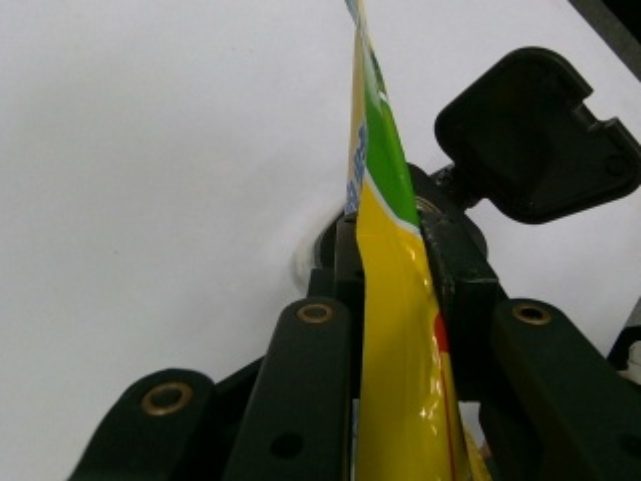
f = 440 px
At what distance from the camera does the surface at [547, 233] appear? In inches, please. Roughly is fine. about 13 in
Is it the surface at [565, 193] or the surface at [71, 21] that's closer to the camera? the surface at [565, 193]
What's the distance from my viewpoint to the surface at [627, 111]? In inches, please. Roughly is fine. about 14 in
Guess how far the surface at [263, 285] is from the lens. In inches, please. Roughly is fine. about 11 in
What distance is the surface at [65, 223] from the camera at? In inches, please. Roughly is fine. about 10 in
Please tell me the depth of the surface at [69, 347] as seen from the camera. In inches, please. Roughly is fine. about 10 in
